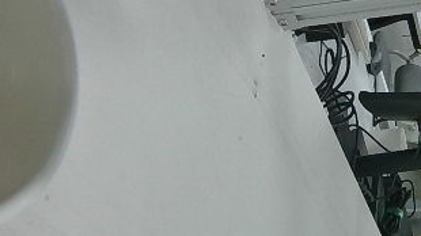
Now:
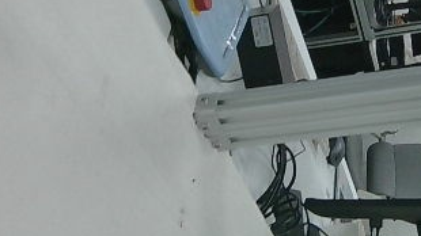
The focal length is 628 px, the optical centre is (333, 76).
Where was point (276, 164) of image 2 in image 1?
[324, 65]
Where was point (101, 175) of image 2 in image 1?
[185, 32]
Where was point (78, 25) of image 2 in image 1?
out of view
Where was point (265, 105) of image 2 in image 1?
out of view
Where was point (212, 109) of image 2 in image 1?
out of view
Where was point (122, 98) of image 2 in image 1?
out of view
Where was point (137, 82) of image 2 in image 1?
out of view
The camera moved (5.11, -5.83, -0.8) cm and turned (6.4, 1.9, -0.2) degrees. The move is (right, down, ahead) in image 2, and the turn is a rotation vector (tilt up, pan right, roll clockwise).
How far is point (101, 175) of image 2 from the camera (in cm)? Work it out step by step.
Same point in image 1: (185, 32)
Lens distortion: small
Corrected for the turn = (185, 32) rotated by (-6.4, -1.9, 0.2) degrees = (163, 102)
Disparity in y = 102 − 175 = -73 px
Pixels from centre = 102 − 76 = 26 px
Depth = (focal length × move down − pixels from centre × move ahead) / disparity = (628 × (-5.83) − 26 × (-0.8)) / (-73) = (-3661.24 − (-20.8)) / (-73) = -3640.44 / (-73) = 49.9 cm
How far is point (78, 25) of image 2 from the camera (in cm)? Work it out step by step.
Same point in image 1: out of view, so can't triangulate
Depth by eye ≈ 48.4 cm
